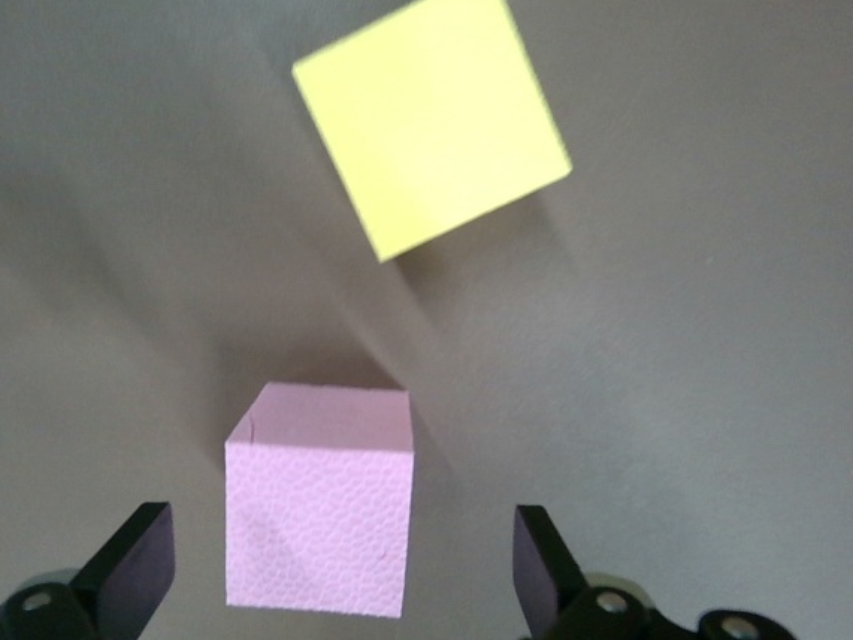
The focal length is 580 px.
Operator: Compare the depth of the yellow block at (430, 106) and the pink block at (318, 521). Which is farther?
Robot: the pink block
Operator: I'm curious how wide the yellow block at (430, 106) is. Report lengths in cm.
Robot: 6.1 cm
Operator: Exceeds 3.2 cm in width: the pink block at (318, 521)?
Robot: yep
